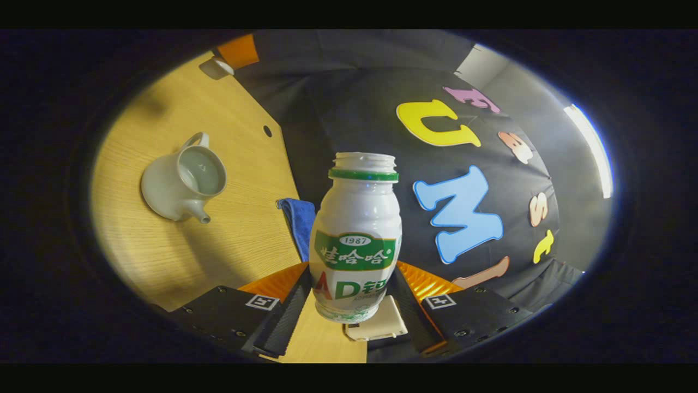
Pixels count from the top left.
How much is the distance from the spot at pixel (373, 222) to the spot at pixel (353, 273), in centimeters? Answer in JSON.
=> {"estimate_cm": 3.7}
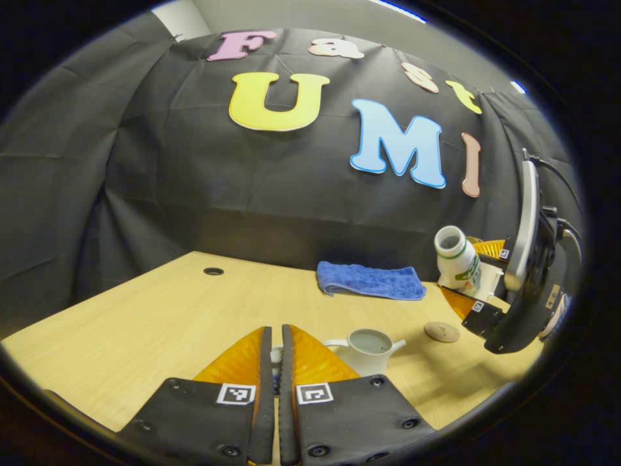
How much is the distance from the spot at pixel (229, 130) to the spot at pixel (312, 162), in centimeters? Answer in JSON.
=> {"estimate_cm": 31.6}
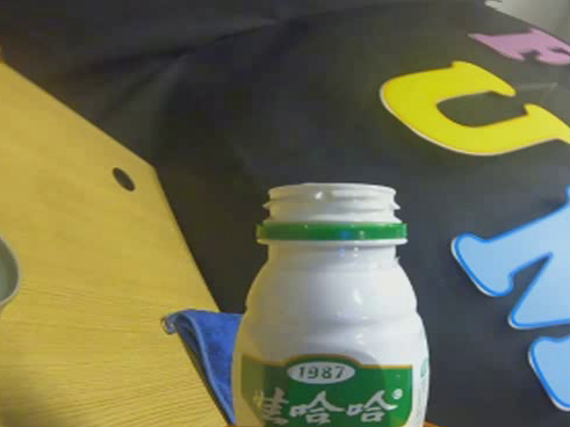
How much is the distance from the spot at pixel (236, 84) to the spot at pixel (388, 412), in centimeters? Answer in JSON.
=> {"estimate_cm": 75.3}
